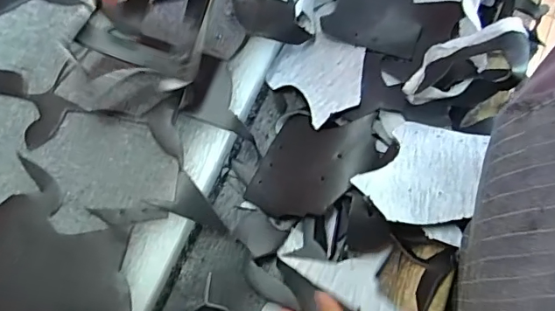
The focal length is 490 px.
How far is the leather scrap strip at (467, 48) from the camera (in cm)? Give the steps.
Edge pixels: (404, 84), (529, 48)
True span ≈ 12.2 cm
Apparent span = sqrt((529 - 404)^2 + (84 - 48)^2) = 130 px
Depth = focal length * true span / apparent span = 490 * 12.2 / 130 = 46.0 cm
